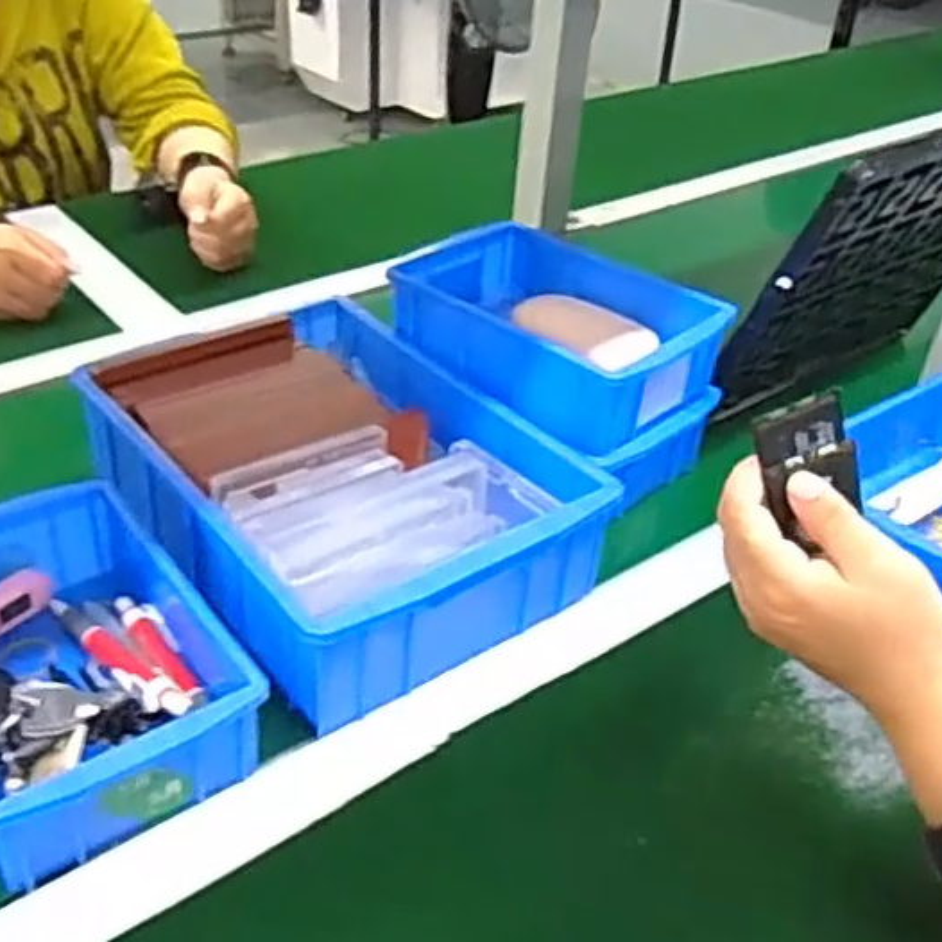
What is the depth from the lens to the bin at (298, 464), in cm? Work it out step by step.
Edge pixels: (186, 334), (458, 665)
Physical size across the view ≈ 25.5 cm
Size in pixels = sqrt((458 - 186)^2 + (665 - 334)^2) = 428 px
Focal length ≈ 1070 px
Distance from the camera = focal length * physical size / size in pixels = 1070 * 25.5 / 428 = 63.8 cm
